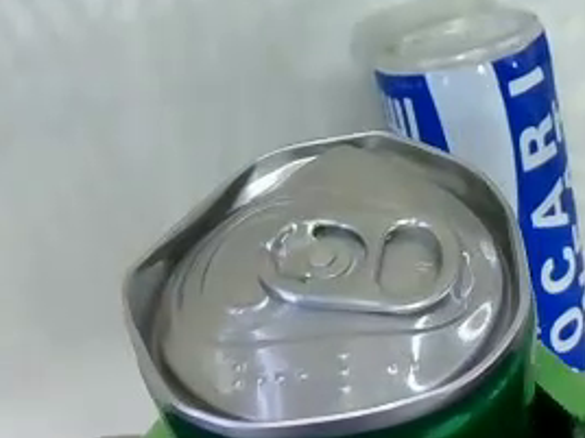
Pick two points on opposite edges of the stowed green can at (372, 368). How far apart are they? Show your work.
True size ~ 5.0 cm
Edges: (157, 401), (529, 345)
Size in pixels = sqrt((529 - 157)**2 + (401 - 345)**2) = 376 px
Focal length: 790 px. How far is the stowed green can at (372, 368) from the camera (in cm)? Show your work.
Distance from the camera = focal length * true size / size in pixels = 790 * 5.0 / 376 = 10.5 cm
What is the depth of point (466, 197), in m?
0.110
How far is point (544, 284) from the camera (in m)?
0.223
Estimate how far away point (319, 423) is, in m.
0.092
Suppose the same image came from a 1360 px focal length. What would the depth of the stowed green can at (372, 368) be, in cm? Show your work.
Distance from the camera = focal length * true size / size in pixels = 1360 * 5.0 / 376 = 18.1 cm
